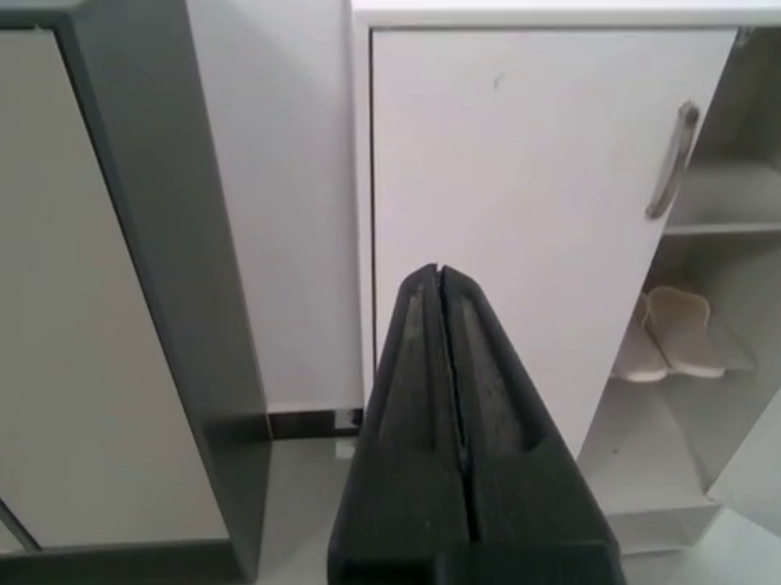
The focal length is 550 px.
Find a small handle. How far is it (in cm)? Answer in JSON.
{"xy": [681, 147], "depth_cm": 35.2}
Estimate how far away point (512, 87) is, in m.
0.323
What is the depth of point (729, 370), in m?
0.634
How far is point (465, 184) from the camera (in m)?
0.361
